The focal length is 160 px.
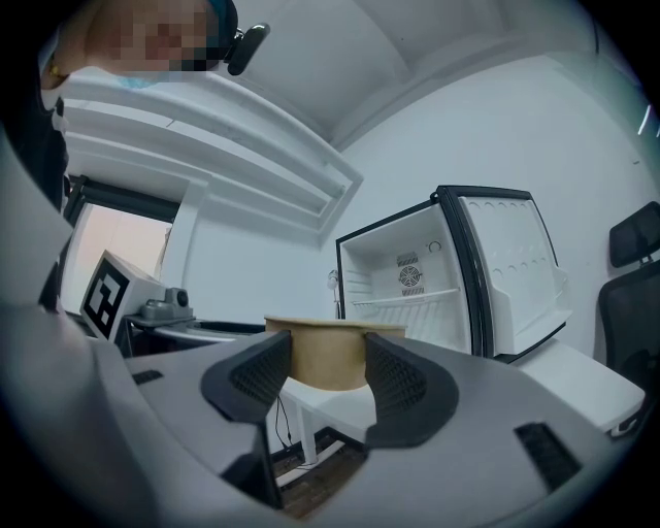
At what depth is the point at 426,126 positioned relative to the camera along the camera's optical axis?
2.487 feet

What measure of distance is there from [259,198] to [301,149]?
2.302 ft

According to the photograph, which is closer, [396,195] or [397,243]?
[397,243]

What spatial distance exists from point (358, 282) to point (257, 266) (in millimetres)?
639

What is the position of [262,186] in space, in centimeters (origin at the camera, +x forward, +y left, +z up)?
(107.3, 52.1, 56.3)

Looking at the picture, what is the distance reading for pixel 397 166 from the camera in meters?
0.885

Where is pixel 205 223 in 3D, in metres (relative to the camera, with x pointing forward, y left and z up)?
(0.744, 0.717, 0.209)

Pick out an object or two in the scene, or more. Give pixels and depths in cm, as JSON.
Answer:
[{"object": "container", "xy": [327, 351], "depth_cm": 9.1}]

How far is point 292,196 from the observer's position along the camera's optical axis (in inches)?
48.86

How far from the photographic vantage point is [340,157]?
0.928m

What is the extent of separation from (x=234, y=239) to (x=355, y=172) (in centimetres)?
93.4

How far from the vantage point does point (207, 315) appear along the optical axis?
648 mm

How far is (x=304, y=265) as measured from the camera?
45.93 inches

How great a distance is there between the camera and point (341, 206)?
1.212 meters

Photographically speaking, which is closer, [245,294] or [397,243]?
[397,243]

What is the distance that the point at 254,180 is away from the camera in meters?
1.031

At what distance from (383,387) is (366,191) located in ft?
3.777

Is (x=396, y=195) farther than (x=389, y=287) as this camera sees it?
Yes
